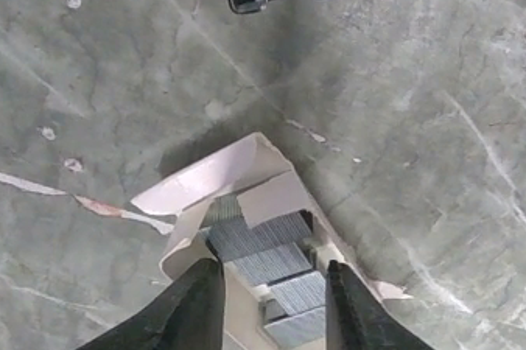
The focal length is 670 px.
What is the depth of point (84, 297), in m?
0.165
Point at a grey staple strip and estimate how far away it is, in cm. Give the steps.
Pixel: (280, 262)
Edges: (241, 275), (303, 255)
Span in pixels = sqrt((303 - 241)^2 + (275 - 255)^2) = 65 px
True span ≈ 1.6 cm
Depth = focal length * true span / span in pixels = 670 * 1.6 / 65 = 16.5 cm
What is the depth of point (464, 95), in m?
0.136
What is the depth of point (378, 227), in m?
0.159
